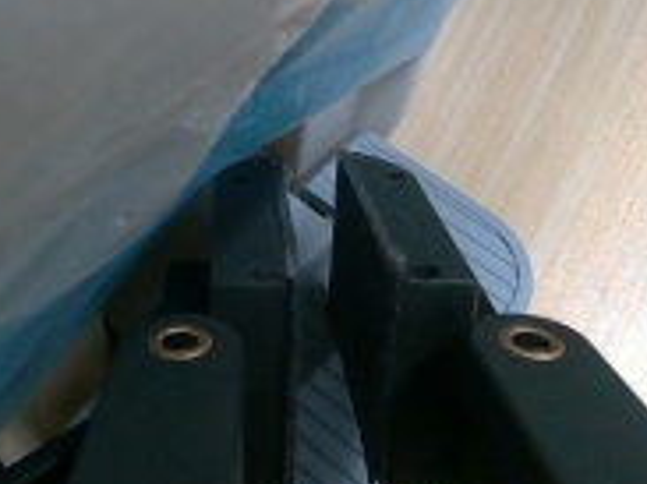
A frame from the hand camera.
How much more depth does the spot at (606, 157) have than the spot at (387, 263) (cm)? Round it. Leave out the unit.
7
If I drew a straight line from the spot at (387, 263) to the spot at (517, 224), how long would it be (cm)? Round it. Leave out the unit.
7
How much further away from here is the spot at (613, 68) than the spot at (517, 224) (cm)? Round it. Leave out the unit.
2
